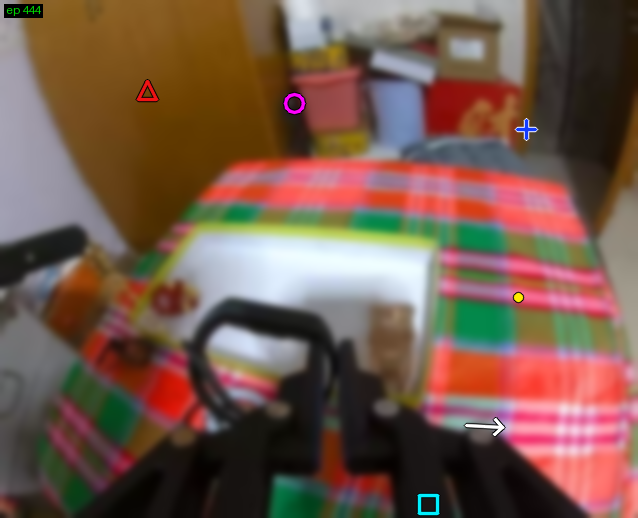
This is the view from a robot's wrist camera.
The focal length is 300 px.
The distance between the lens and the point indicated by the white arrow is 6.6 inches.
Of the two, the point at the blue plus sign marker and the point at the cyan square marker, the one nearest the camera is the point at the cyan square marker.
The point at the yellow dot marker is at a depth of 9.5 inches.
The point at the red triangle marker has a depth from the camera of 26.1 inches.
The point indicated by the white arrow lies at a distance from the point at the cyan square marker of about 7.4 inches.
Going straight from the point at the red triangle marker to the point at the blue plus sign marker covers 56.1 inches.
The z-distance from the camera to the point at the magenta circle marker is 34.9 inches.
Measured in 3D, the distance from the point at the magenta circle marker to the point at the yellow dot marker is 34.7 inches.
